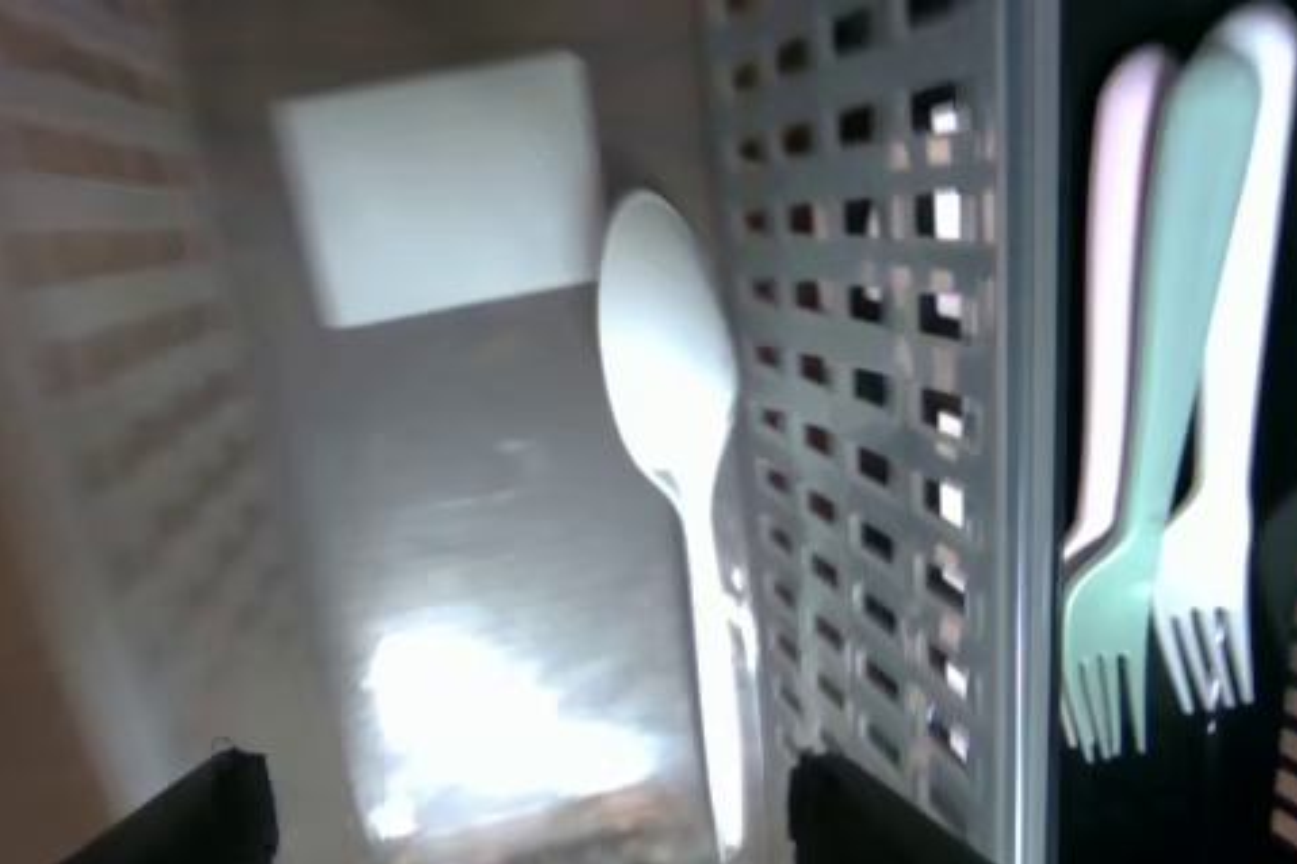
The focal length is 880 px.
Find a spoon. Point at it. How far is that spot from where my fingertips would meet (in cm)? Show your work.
Where the fingertips would meet: pixel (513, 800), depth ≈ 9.5 cm
Spoon: pixel (667, 353), depth ≈ 19.6 cm
Forward = object depth - fingertip depth = 19.6 - 9.5 = 10.1 cm
Right of the fingertips ≈ 3.3 cm
Down from the fingertips ≈ -6.4 cm
Distance = √(forward² + right² + down²) = √(10.1² + 3.3² + (-6.4)²) = 12.4 cm
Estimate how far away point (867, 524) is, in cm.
15.7
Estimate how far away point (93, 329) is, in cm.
18.2
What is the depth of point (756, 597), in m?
0.21
